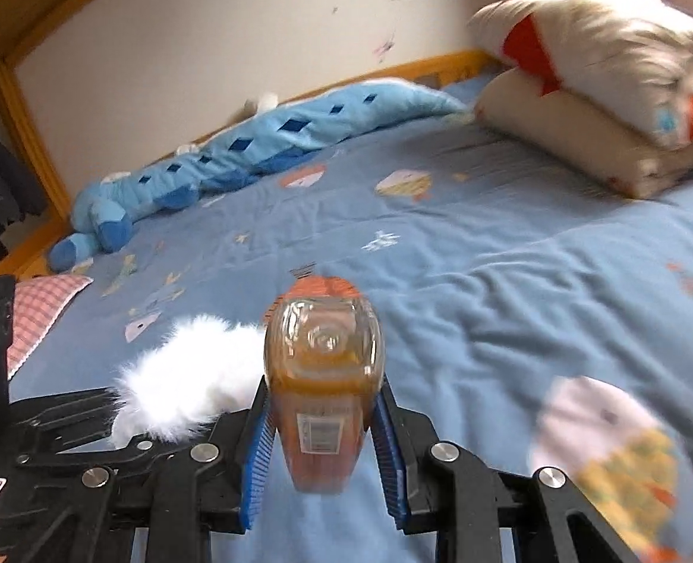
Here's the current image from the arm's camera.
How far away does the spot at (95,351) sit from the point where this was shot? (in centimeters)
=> ~51.8 centimeters
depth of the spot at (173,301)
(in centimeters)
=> ~57.6 centimeters
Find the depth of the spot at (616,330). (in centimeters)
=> ~24.6 centimeters
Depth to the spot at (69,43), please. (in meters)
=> ~0.878 meters
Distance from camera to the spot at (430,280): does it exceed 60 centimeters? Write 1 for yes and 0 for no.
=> 0
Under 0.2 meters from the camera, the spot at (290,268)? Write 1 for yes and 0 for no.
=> 0
